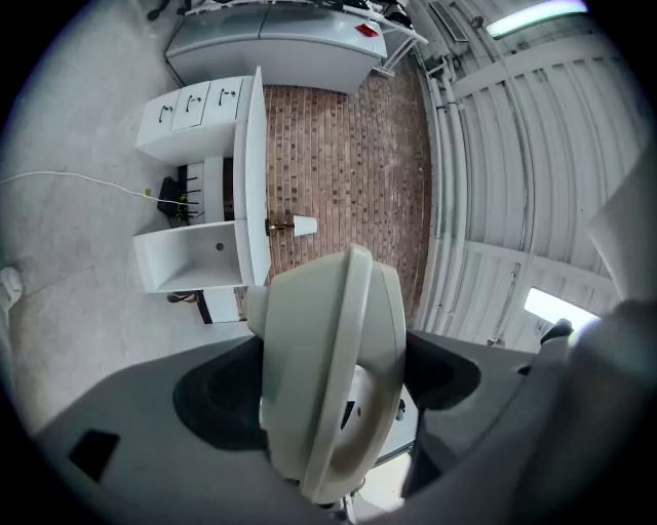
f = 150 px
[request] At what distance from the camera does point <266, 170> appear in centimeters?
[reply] 106.3
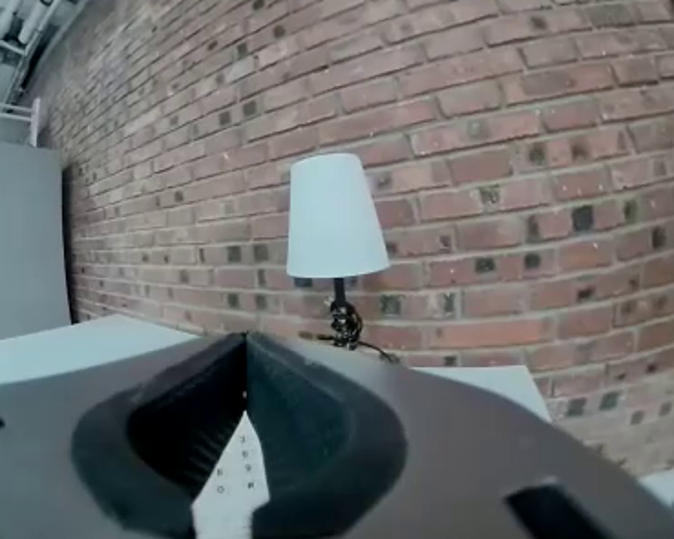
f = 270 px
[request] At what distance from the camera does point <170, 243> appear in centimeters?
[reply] 69.4
